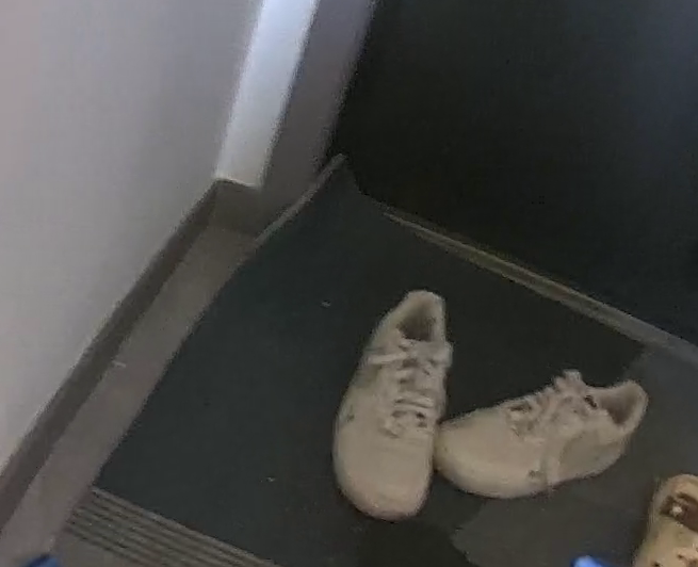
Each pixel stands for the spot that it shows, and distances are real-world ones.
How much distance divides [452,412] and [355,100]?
0.543 metres

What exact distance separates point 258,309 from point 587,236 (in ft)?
1.887

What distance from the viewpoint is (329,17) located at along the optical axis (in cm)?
100.8

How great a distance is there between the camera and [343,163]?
1234mm

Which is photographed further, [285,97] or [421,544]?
[285,97]

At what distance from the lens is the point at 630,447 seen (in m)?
0.992

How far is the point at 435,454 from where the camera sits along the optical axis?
84.9cm

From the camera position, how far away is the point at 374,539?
0.755 meters

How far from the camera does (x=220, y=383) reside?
0.860 metres

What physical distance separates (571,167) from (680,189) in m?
0.178

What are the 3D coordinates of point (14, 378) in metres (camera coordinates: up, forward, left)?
(-0.074, 0.610, 0.277)

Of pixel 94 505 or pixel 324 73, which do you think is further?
pixel 324 73

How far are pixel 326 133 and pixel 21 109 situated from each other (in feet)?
2.138

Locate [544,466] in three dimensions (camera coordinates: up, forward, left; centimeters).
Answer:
(-20.1, 85.2, -22.0)

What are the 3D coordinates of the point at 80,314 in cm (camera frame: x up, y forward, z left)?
(-2.7, 73.1, 25.8)

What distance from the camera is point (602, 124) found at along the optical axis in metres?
1.155

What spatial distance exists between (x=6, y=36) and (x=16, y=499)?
1.436ft

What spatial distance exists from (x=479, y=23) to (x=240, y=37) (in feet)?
1.252

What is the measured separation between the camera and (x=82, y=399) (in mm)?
781

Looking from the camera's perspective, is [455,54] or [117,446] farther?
[455,54]

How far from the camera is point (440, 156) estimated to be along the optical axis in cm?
124.7
